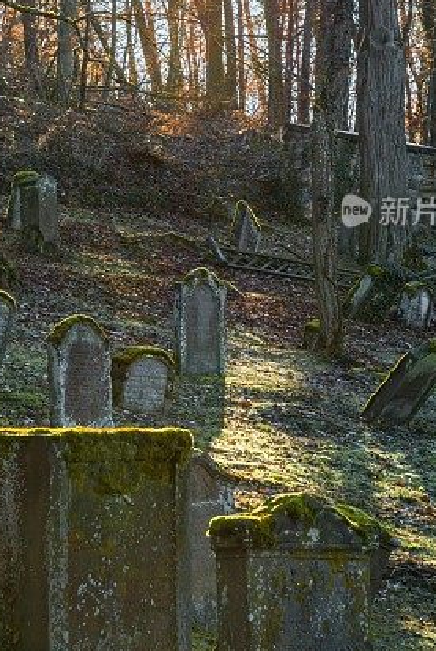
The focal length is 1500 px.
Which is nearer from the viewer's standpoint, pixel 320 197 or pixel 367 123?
pixel 320 197

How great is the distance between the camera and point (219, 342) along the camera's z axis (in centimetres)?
1364

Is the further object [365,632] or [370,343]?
[370,343]

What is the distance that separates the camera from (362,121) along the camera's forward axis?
70.0ft

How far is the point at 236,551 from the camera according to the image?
454 centimetres

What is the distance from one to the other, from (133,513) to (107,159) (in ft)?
63.2

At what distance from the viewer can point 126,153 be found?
24462 mm

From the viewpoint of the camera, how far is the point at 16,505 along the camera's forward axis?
5167mm

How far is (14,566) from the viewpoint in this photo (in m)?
5.16

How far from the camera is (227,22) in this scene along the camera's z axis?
33.3m

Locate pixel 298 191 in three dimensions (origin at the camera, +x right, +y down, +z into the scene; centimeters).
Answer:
(137, -229, 2563)

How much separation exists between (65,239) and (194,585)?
42.3 ft

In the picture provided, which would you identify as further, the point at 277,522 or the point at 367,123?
the point at 367,123

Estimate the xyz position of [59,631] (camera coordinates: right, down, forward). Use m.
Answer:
(-0.52, 1.00, 5.00)

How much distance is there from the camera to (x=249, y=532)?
177 inches

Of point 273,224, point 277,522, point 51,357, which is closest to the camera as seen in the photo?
point 277,522

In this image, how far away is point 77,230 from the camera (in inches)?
796

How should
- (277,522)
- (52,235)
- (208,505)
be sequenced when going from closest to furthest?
(277,522)
(208,505)
(52,235)

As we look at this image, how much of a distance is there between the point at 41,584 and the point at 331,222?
11078 mm

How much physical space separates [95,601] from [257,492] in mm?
4557

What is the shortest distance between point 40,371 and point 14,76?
16.1 meters

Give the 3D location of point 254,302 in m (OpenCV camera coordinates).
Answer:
(0.44, -0.28, 18.40)

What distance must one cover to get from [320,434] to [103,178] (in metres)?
12.2
